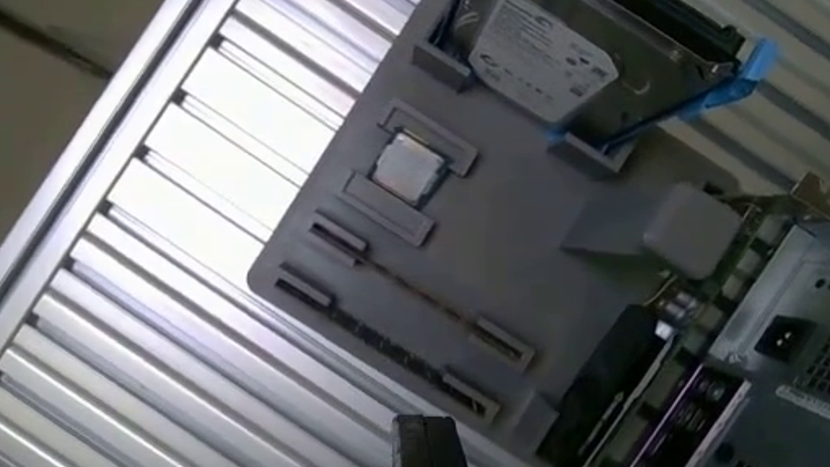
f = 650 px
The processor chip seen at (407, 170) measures 4 cm across.
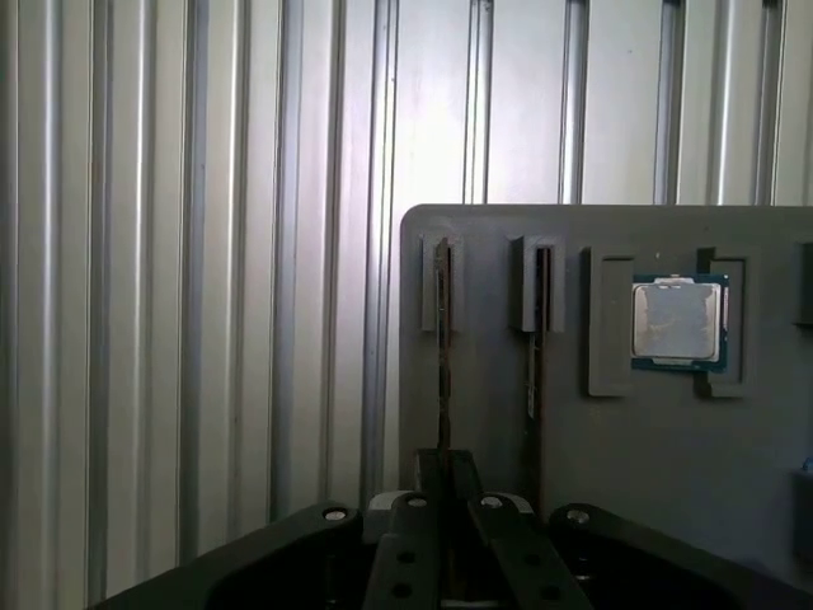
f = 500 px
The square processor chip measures 3 cm across.
